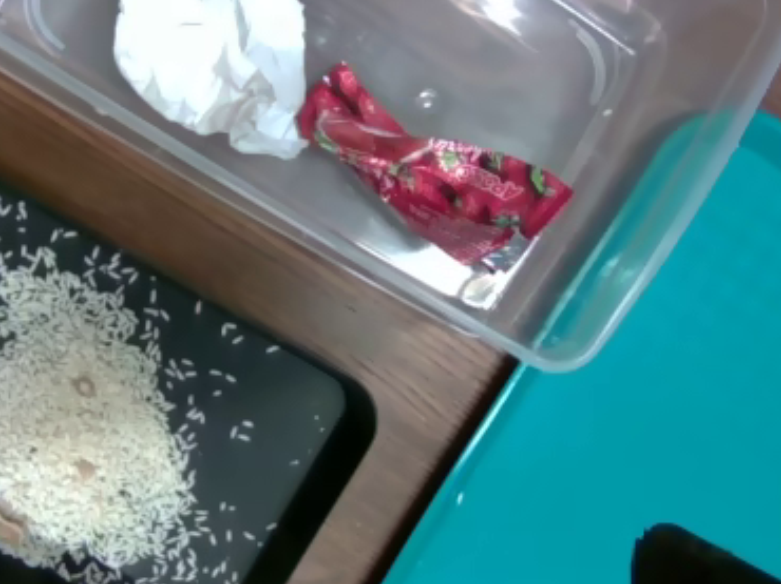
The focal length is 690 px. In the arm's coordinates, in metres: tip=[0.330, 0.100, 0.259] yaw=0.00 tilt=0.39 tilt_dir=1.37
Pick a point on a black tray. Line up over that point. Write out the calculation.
Black tray: at (279, 475)
Spot straight below the gripper: (266, 336)
Offset right in the image ≈ 0.008 m
Offset up in the image ≈ -0.074 m
Image right, in the arm's axes = (cos(yaw), sin(yaw)) = (cos(0.00), sin(0.00)) = (1.000, 0.000)
Image up, in the arm's axes = (-sin(yaw), cos(yaw)) = (0.000, 1.000)
Move = offset right · image right + offset up · image up = 0.008 · (1.000, 0.000) + (-0.074) · (0.000, 1.000) = (0.008, -0.074) m
Target = tip + move = (0.330, 0.100) + (0.008, -0.074) = (0.338, 0.026) m
Distance to move = √(0.008² + (-0.074)²) = 0.074 m
Lined up to begin with (within 0.02 m)? 0.074 ≥ 0.02, so no
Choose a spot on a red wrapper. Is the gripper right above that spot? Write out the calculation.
Red wrapper: at (471, 195)
Spot straight below the gripper: (266, 336)
Offset right in the image ≈ 0.091 m
Offset up in the image ≈ 0.071 m
Image right, in the arm's axes = (cos(yaw), sin(yaw)) = (cos(0.00), sin(0.00)) = (1.000, 0.000)
Image up, in the arm's axes = (-sin(yaw), cos(yaw)) = (0.000, 1.000)
Move = offset right · image right + offset up · image up = 0.091 · (1.000, 0.000) + 0.071 · (0.000, 1.000) = (0.091, 0.071) m
Target = tip + move = (0.330, 0.100) + (0.091, 0.071) = (0.421, 0.171) m
Distance to move = √(0.091² + 0.071²) = 0.115 m
Lined up (within 0.02 m)? 0.115 ≥ 0.02, so no
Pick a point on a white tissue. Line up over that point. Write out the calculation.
White tissue: at (210, 34)
Spot straight below the gripper: (266, 336)
Offset right in the image ≈ -0.027 m
Offset up in the image ≈ 0.140 m
Image right, in the arm's axes = (cos(yaw), sin(yaw)) = (cos(0.00), sin(0.00)) = (1.000, 0.000)
Image up, in the arm's axes = (-sin(yaw), cos(yaw)) = (0.000, 1.000)
Move = offset right · image right + offset up · image up = -0.027 · (1.000, 0.000) + 0.140 · (0.000, 1.000) = (-0.027, 0.140) m
Target = tip + move = (0.330, 0.100) + (-0.027, 0.140) = (0.303, 0.240) m
Distance to move = √((-0.027)² + 0.140²) = 0.143 m
Lined up to begin with (within 0.02 m)? 0.143 ≥ 0.02, so no
